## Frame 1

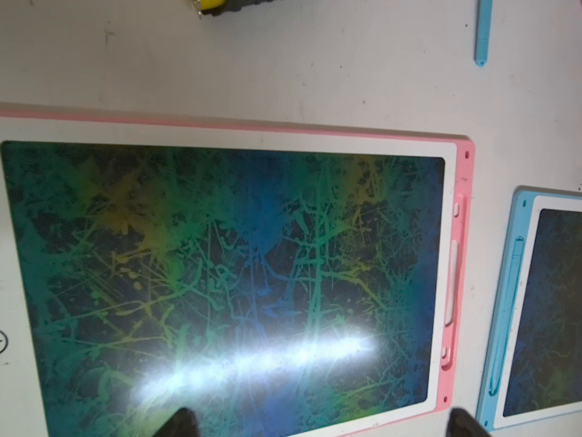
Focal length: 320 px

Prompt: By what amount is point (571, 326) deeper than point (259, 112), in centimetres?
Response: 7.5cm more distance.

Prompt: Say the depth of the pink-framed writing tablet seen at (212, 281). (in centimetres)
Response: Approximately 18.1cm.

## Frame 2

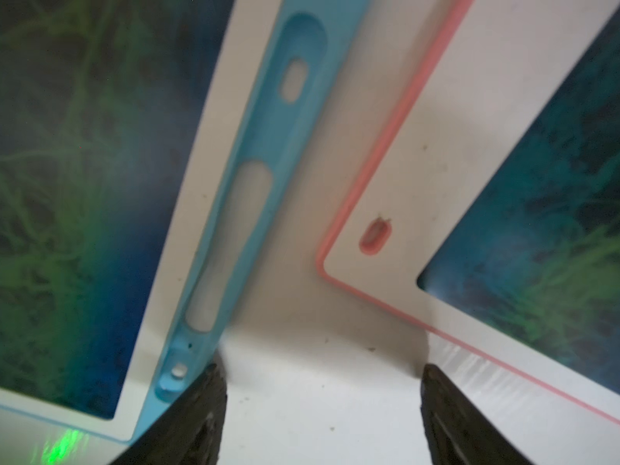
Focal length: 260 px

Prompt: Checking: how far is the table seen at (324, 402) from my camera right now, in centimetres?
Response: Looks like 10.4cm.

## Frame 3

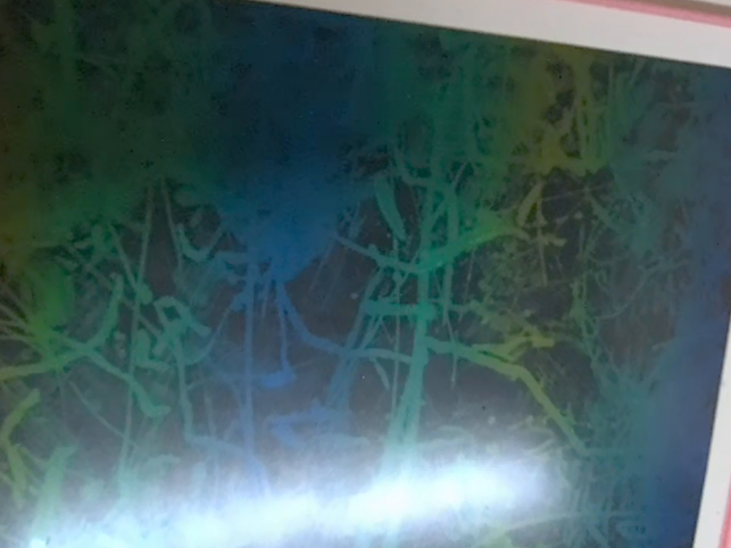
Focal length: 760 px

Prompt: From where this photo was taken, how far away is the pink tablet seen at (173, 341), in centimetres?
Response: Roughly 16.4cm.

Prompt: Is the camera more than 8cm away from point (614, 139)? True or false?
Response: true

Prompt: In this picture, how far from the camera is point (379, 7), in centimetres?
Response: 16.3cm from the camera.

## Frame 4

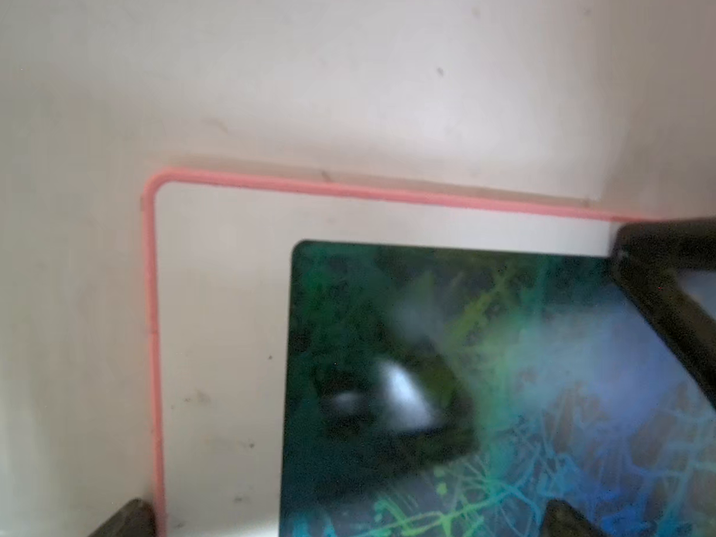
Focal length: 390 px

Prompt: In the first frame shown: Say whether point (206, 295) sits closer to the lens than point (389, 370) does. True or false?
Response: true

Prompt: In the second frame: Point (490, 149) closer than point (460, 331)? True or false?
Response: true

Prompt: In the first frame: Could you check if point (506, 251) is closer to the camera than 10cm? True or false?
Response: false

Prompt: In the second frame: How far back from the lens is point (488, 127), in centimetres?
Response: Around 6.2cm.

